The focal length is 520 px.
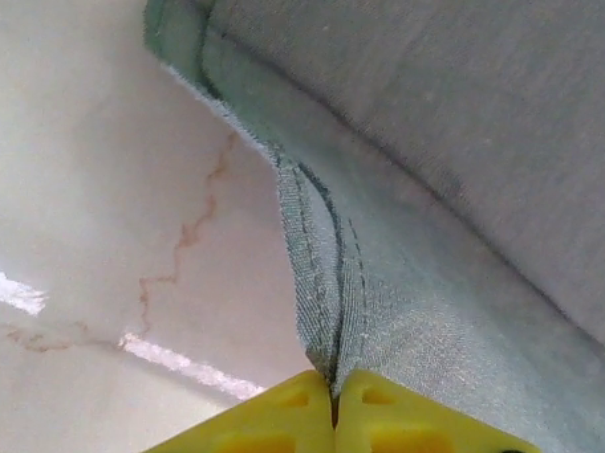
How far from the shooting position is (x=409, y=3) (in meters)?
0.16

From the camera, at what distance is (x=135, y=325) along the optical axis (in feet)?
0.56

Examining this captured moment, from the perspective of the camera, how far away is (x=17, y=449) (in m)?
0.17

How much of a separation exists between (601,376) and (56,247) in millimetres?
218

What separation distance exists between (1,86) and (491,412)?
0.19 m

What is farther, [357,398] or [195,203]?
[195,203]

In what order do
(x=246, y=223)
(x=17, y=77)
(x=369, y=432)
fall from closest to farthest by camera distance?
(x=369, y=432) → (x=17, y=77) → (x=246, y=223)

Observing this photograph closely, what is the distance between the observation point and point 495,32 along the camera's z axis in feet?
0.55

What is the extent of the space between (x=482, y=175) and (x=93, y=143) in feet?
0.41

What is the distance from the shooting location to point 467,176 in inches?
7.02

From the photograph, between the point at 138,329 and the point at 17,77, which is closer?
the point at 17,77

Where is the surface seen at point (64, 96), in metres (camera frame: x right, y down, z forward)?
(-0.065, -0.036, 0.144)

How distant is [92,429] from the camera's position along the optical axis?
178 millimetres

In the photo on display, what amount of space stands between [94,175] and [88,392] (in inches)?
2.85

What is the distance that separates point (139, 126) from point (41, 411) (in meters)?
0.10

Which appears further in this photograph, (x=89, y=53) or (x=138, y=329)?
(x=138, y=329)

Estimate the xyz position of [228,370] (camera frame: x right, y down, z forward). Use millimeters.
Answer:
(-25, 50, 184)

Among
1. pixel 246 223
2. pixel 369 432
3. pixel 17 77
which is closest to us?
pixel 369 432

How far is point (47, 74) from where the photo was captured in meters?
0.14

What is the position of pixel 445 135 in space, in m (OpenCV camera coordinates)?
(0.048, -0.031, 0.172)

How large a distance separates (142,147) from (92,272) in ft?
0.14

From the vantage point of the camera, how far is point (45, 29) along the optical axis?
0.453 ft

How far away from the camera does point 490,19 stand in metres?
0.17
